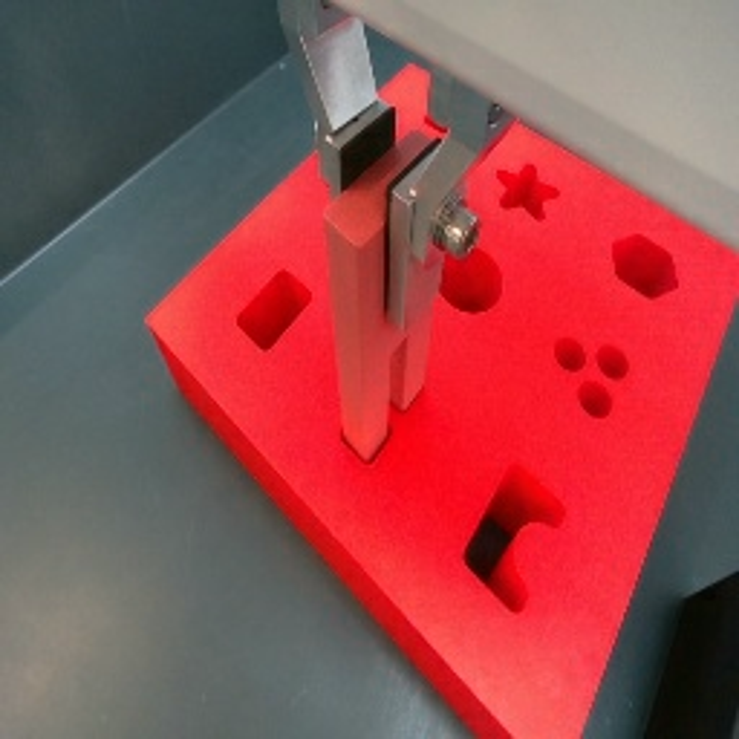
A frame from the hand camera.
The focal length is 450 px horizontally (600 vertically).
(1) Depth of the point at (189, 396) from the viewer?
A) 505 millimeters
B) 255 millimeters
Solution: B)
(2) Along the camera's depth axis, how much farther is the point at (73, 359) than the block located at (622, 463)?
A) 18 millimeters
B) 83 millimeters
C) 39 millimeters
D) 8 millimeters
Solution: B)
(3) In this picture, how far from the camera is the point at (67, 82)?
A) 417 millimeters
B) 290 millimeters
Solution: B)
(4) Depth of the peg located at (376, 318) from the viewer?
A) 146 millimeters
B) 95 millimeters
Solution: A)
